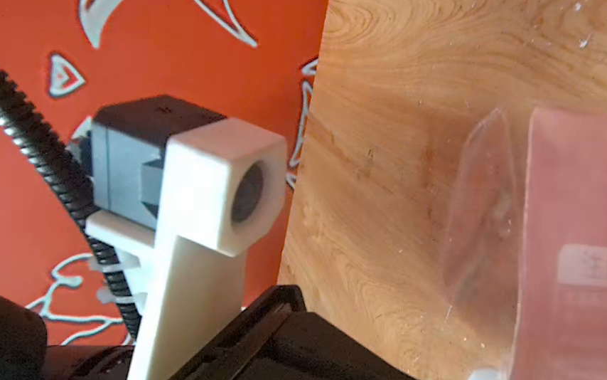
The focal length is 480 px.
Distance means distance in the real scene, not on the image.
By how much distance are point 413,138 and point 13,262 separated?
1.683 feet

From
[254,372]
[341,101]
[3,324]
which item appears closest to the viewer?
[254,372]

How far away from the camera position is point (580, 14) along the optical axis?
194 millimetres

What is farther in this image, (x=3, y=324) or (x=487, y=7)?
(x=487, y=7)

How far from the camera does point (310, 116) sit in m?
0.604

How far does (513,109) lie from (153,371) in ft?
0.628

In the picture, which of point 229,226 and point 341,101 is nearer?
point 229,226

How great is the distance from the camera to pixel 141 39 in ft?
2.015

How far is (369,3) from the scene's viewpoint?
1.492 ft

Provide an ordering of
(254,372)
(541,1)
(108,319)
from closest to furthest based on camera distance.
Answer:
(254,372) < (541,1) < (108,319)

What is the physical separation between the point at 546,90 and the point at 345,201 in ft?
0.861

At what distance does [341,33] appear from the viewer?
52.8cm

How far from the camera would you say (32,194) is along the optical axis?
24.81 inches

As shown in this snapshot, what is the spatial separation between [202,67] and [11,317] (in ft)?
1.529

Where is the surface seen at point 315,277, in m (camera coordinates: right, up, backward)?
(0.017, -0.086, -0.517)

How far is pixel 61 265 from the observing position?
65.6 cm

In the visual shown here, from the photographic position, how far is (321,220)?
20.45 inches

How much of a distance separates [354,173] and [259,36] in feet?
0.885

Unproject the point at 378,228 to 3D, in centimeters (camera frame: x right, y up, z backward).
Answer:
(6.1, -2.9, -37.6)

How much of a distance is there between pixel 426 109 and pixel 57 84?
444 millimetres

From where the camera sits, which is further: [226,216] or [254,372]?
[254,372]

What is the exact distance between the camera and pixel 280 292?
6.80 inches

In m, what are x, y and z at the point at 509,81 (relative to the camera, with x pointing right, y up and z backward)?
(0.109, 0.054, -0.237)
